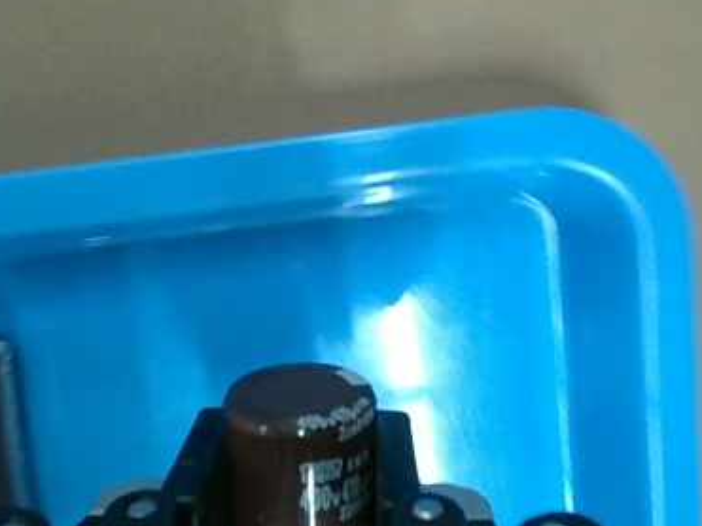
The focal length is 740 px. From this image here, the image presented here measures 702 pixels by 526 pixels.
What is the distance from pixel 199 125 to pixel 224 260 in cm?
3.6

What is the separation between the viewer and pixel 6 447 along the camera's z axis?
18.7 cm

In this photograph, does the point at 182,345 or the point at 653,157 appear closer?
the point at 653,157

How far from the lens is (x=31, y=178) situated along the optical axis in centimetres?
15.9

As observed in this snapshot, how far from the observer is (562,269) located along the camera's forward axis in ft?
0.671

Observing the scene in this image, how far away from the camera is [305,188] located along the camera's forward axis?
164 mm

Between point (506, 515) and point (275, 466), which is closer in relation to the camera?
point (275, 466)

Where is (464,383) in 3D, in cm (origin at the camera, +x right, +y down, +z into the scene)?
(3.2, 3.4, 21.2)

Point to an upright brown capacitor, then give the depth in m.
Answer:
(305, 496), 0.136 m

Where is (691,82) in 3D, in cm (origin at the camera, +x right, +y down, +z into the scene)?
(9.4, -5.0, 19.8)

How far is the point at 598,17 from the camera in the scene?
192 mm

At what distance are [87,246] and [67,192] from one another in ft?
0.118

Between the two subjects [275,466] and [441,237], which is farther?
[441,237]

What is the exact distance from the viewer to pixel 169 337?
0.201 m

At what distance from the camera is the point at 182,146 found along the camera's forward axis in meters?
0.191

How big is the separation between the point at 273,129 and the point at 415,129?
0.149ft

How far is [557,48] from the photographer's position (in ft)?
0.633

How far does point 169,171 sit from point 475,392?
0.356ft
